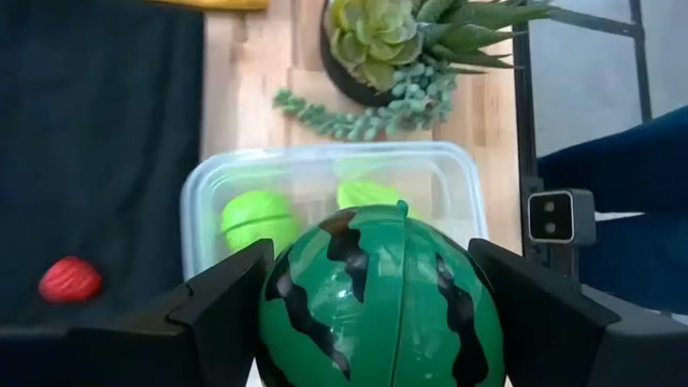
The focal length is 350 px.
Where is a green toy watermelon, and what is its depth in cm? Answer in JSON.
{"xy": [381, 318], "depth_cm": 6.9}
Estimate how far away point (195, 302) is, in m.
0.065
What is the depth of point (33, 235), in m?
0.219
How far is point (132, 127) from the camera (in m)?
0.238
